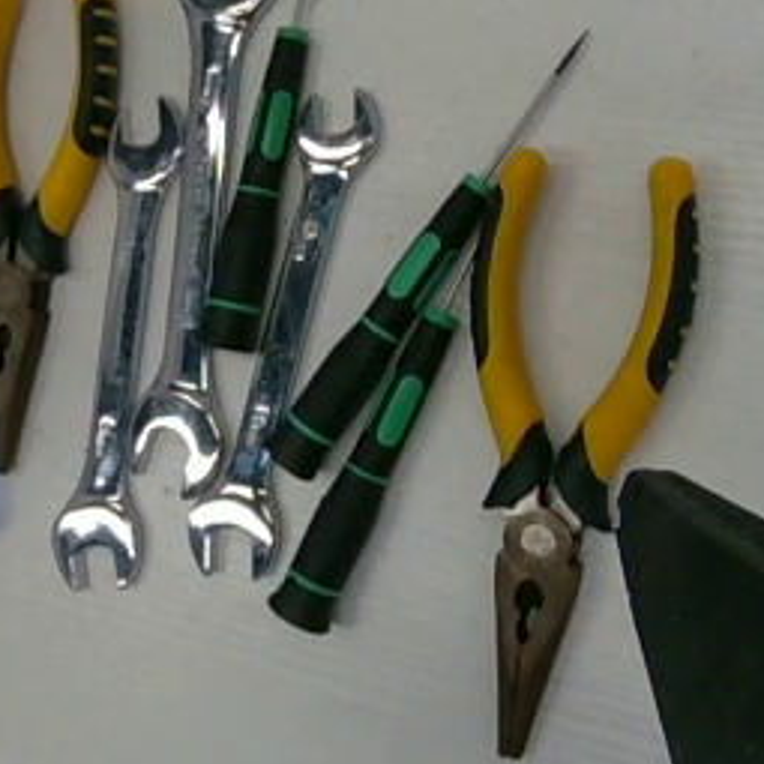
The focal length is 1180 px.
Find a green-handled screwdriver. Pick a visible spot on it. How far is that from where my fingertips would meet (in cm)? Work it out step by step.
Where the fingertips would meet: at (259, 502), depth ≈ 14.9 cm
Green-handled screwdriver: at (352, 370), depth ≈ 33.4 cm
Forward = object depth - fingertip depth = 33.4 - 14.9 = 18.5 cm
Right of the fingertips ≈ 2.4 cm
Down from the fingertips ≈ -0.8 cm
Straight-line distance = √(forward² + right² + down²) = √(18.5² + 2.4² + (-0.8)²) = 18.7 cm
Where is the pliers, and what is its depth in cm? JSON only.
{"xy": [555, 495], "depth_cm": 31.0}
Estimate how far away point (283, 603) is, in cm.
33.8
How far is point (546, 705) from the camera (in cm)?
31.5
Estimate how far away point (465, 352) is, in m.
0.33
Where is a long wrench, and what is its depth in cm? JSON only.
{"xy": [223, 1], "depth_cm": 36.7}
